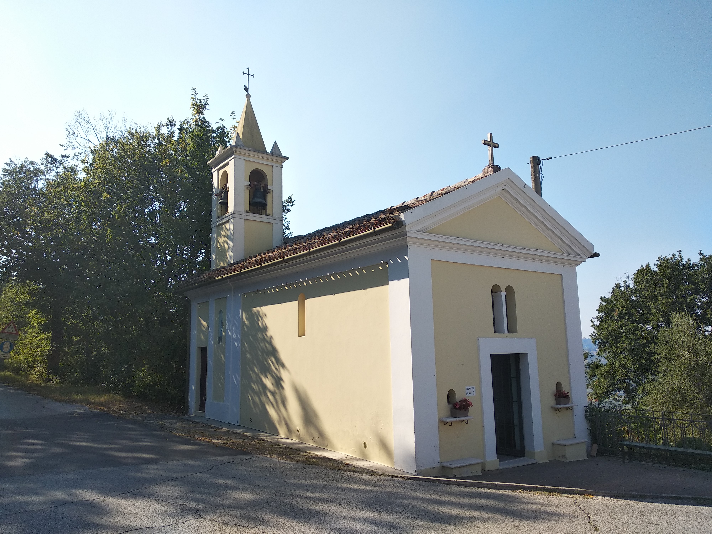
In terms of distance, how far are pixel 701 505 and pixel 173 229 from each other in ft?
51.0

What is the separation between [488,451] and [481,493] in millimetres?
1773

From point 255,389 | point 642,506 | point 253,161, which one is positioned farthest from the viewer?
point 253,161

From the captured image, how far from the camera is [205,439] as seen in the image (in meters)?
10.4

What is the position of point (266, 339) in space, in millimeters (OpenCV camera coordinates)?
(-2070, 1673, 11648)

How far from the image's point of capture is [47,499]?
594 centimetres

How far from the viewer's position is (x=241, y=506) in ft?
19.3

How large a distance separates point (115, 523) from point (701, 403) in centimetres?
2080

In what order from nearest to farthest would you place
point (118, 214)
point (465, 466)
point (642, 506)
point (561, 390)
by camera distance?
point (642, 506)
point (465, 466)
point (561, 390)
point (118, 214)

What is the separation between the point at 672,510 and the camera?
6.14 meters

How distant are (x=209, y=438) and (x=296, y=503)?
203 inches

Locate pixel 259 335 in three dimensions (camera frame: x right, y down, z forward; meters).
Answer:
(-2.31, 1.63, 11.94)

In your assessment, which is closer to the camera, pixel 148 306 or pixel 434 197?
pixel 434 197

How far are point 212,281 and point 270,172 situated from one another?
3.82m

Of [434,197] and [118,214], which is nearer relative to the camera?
[434,197]

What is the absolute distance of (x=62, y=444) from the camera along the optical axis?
30.7 feet

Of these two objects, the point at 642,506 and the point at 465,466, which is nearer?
the point at 642,506

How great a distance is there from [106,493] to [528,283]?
7830 mm

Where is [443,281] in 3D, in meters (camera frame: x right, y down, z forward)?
(1.49, 0.25, 8.54)

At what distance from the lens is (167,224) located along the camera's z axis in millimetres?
16922

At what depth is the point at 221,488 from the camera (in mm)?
6582

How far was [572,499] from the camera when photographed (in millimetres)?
6684

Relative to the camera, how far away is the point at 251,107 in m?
15.9
